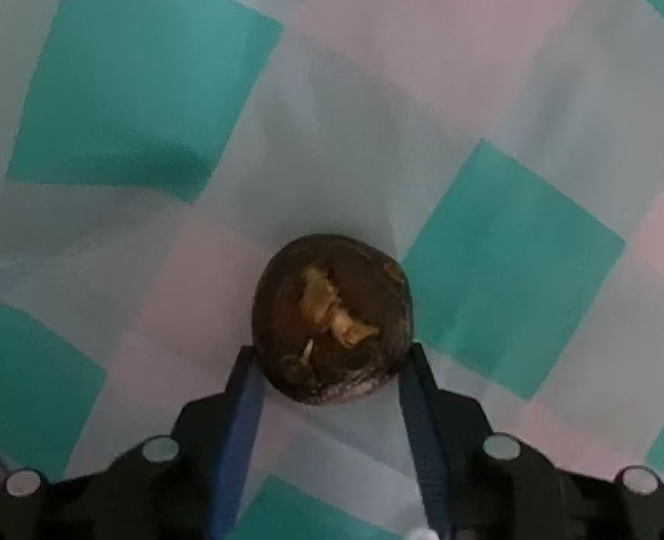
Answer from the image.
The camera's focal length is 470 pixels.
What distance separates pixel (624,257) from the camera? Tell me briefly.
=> 120 millimeters or so.
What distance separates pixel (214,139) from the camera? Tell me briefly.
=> 116 millimeters or so.
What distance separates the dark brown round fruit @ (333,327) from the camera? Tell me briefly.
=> 104 millimeters or so.
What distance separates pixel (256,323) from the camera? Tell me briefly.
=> 109 millimeters or so.
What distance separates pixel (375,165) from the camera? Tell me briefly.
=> 119 millimeters or so.
